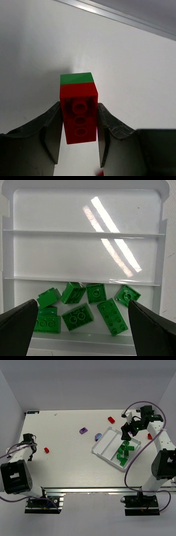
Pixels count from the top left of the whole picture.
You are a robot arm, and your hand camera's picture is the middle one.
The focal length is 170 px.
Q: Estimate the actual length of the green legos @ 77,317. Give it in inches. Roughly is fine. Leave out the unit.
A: 2
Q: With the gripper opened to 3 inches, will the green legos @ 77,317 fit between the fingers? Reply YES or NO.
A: YES
